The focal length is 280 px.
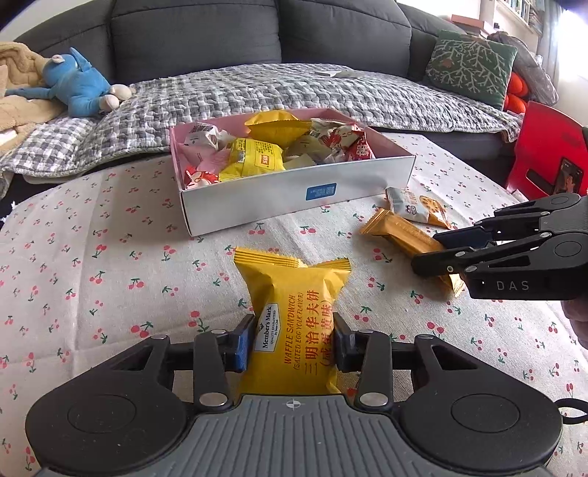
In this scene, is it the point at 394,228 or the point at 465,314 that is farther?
the point at 394,228

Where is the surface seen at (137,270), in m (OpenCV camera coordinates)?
(-0.133, 0.014, 0.206)

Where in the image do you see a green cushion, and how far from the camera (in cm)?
(470, 66), 75.4 cm

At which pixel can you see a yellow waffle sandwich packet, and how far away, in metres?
[294,312], 0.124 metres

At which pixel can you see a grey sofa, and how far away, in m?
(257, 33), 0.692 m

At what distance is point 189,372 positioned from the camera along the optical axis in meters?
0.146

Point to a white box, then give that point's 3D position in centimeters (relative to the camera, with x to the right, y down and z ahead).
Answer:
[294, 194], at (0.0, -5.4, 24.6)

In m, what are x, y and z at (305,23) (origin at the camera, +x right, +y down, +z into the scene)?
(0.037, -0.818, 0.717)

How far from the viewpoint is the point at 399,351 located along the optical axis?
0.092m

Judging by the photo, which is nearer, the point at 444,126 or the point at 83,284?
the point at 83,284

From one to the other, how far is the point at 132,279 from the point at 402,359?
20.5 centimetres

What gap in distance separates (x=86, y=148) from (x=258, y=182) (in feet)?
1.145

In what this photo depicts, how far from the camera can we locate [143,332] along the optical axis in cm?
16.7

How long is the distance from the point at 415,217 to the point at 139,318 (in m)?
0.266

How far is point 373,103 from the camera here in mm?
455

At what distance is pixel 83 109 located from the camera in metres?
0.429

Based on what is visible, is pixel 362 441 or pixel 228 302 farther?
pixel 228 302

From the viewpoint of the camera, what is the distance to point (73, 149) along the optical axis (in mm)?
343

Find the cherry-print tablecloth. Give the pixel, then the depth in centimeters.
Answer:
(110, 257), 21.3 centimeters

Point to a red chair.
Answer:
[551, 146]

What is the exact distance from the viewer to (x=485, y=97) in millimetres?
758

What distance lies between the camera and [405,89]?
525 millimetres

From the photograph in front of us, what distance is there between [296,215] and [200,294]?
0.117 m
